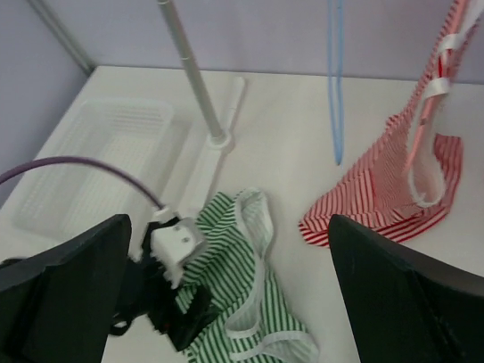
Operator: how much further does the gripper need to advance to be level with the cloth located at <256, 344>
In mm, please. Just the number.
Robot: 54
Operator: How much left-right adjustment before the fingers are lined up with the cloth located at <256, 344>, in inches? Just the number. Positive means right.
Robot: 1.4
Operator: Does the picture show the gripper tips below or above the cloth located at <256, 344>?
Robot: above
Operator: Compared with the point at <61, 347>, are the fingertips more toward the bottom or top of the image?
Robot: top
